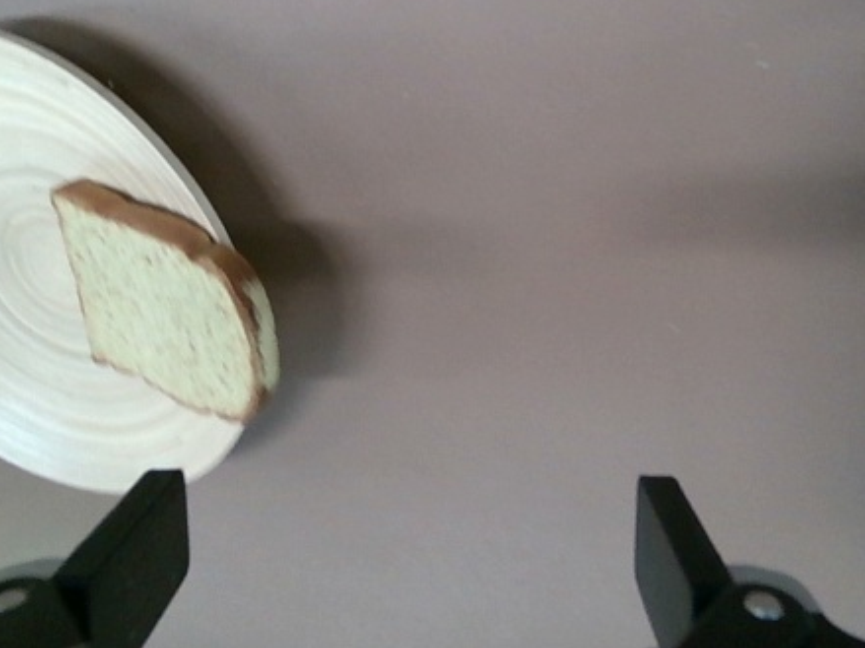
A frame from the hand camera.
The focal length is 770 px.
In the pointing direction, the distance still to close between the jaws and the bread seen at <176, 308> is 225 mm.
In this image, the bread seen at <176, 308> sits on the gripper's left.
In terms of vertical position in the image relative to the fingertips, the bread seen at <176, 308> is further up.
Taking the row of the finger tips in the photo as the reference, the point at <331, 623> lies below it.
